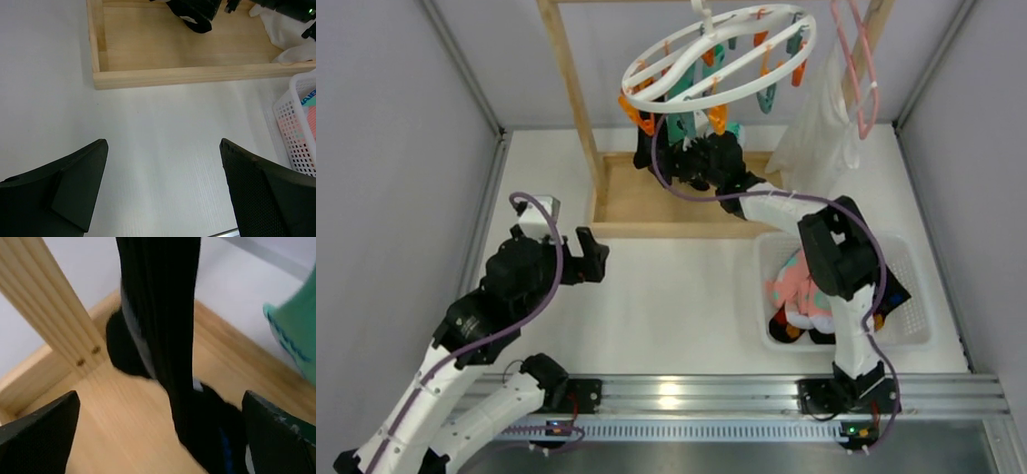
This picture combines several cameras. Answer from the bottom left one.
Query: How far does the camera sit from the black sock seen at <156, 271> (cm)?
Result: 7.8cm.
